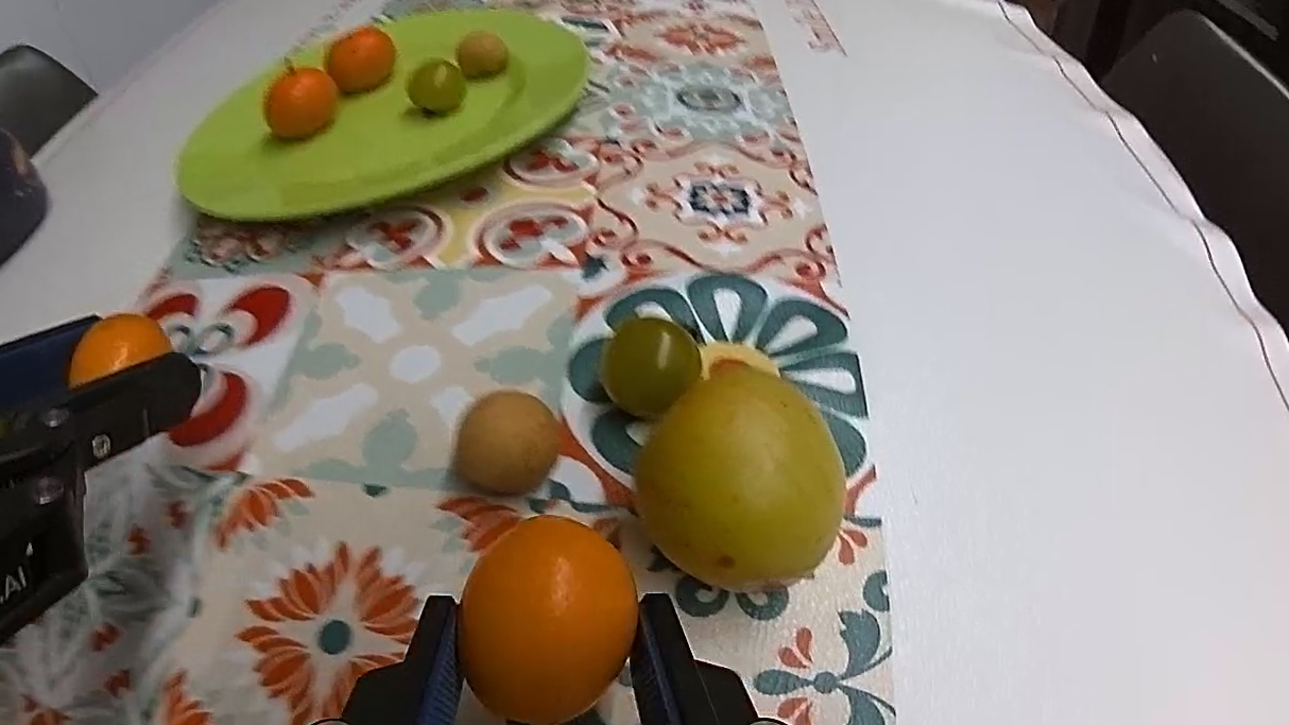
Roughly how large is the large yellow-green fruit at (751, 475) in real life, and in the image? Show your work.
Real span ≈ 4.5 cm
Opposite edges: (681, 569), (807, 401)
Apparent span = √((807 − 681)² + (569 − 401)²) = 210 px
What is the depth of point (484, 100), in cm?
29.8
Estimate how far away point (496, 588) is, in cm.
11.1
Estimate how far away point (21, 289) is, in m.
0.28
